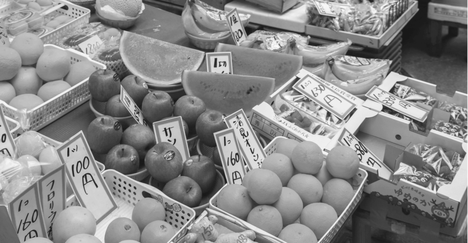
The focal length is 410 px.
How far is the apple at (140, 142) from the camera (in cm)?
160.9
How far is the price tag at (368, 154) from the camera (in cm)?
163.9
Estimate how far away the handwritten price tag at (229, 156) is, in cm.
146.1
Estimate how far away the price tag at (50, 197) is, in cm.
120.0
